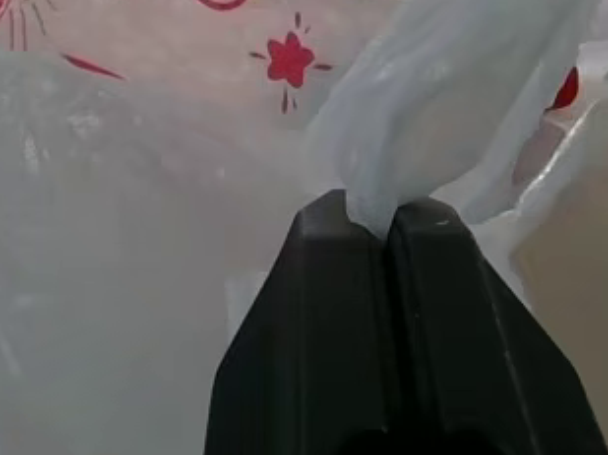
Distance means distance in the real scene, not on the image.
The vector from the point at (x=425, y=418) to the point at (x=331, y=211) has a length of 3 centimetres.
Depth comparison of the point at (x=331, y=211) and the point at (x=189, y=158): the farther is the point at (x=189, y=158).
A straight line from the point at (x=0, y=127) to the point at (x=341, y=251) would be 9 centimetres long.
